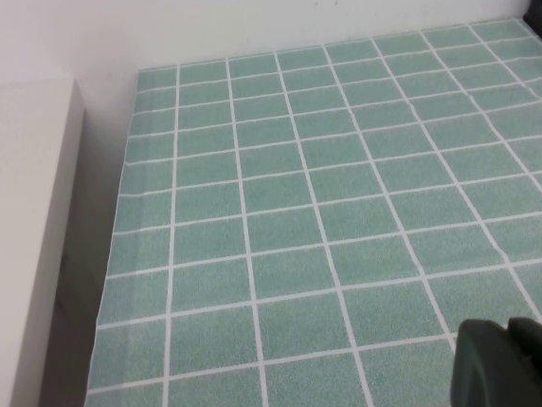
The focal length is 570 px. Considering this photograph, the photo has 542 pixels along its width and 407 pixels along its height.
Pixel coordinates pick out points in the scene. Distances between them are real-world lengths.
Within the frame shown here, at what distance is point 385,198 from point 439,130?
97mm

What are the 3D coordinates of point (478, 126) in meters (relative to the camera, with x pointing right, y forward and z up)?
(0.163, 0.454, 0.060)

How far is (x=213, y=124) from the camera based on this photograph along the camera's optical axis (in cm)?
50.3

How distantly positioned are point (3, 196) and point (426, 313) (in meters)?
0.310

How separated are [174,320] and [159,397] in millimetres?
51

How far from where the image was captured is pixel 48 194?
16.77 inches

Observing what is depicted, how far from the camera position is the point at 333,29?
23.08 inches

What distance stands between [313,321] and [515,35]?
1.341ft

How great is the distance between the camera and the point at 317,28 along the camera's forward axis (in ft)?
1.915

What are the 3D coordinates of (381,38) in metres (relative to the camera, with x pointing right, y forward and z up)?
(0.114, 0.598, 0.170)

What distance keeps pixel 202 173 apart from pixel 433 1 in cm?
31.0

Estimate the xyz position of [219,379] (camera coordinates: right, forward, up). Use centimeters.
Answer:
(-2.6, 29.5, -9.0)

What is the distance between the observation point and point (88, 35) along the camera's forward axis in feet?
1.833

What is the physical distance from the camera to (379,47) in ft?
1.911

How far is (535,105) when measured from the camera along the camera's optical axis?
0.468 meters

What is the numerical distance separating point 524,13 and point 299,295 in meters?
0.439

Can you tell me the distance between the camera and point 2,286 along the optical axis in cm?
35.6

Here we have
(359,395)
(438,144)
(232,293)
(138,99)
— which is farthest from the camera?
(138,99)

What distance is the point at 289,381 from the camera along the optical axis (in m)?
0.290

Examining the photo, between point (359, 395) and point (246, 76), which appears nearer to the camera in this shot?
point (359, 395)

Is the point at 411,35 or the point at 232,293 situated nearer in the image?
the point at 232,293

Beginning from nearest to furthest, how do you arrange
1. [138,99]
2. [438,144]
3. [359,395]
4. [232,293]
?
[359,395] → [232,293] → [438,144] → [138,99]

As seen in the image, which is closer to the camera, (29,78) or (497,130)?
(497,130)
